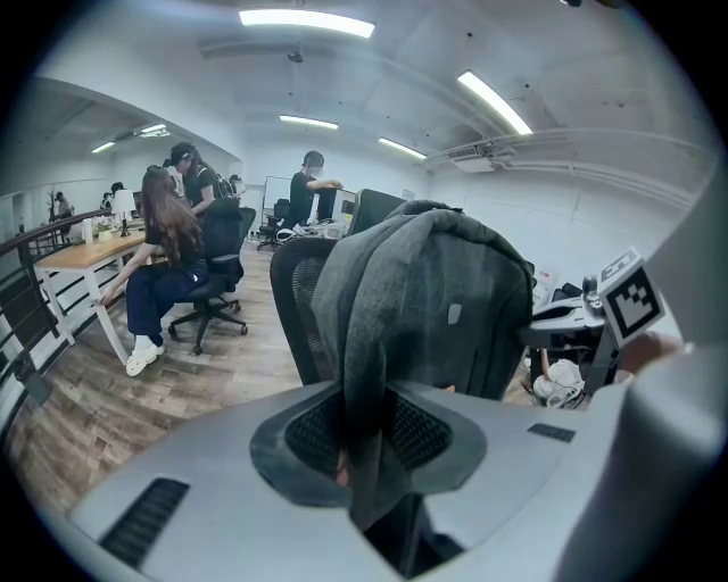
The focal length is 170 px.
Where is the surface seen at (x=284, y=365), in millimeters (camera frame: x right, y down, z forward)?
(-559, 519, 1113)

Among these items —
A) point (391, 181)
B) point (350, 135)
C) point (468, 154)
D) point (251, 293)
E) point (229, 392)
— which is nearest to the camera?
point (229, 392)

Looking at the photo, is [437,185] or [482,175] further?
[437,185]

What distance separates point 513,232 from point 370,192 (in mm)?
4104

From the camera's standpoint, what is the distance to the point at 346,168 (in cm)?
435.1

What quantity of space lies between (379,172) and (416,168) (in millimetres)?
1292

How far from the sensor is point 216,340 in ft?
3.600

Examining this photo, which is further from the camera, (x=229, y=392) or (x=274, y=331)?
(x=274, y=331)

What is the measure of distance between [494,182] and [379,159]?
3233 mm

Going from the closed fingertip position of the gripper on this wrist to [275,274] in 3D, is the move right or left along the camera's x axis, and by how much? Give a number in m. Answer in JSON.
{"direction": "left", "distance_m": 0.157}

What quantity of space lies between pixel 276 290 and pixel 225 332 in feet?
4.633

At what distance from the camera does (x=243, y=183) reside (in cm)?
393.2

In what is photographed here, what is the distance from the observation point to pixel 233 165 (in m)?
3.585

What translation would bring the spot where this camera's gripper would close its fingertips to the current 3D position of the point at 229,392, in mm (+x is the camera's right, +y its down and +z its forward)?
(-815, 549, 682)

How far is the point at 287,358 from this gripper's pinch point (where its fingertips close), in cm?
128.4

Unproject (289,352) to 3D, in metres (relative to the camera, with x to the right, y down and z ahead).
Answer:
(-0.571, 0.466, 1.233)

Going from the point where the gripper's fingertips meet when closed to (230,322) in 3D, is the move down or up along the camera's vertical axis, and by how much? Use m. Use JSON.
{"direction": "down", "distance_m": 0.213}

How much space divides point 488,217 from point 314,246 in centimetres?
456.0

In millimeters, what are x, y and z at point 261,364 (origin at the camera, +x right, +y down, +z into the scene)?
(-718, 503, 1055)

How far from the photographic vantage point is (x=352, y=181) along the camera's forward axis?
14.882ft

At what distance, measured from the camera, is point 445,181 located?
4.445 m

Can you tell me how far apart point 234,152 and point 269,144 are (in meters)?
0.980

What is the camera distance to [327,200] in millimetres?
1730

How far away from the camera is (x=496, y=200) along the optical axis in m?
3.043

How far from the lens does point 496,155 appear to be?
2362 mm

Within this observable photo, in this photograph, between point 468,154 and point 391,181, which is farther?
point 391,181

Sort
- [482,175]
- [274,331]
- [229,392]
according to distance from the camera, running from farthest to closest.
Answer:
[482,175] → [274,331] → [229,392]
